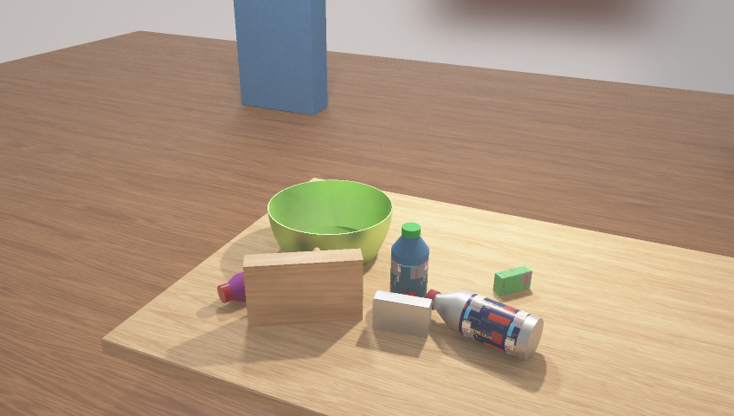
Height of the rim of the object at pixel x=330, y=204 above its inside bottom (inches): 4 inches
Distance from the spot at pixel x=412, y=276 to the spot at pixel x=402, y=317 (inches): 3 inches
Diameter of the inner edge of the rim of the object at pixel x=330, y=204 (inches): 9 inches
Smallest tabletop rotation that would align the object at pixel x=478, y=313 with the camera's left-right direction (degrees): 36°
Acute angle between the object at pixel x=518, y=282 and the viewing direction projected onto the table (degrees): 66°
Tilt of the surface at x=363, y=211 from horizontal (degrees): 71°
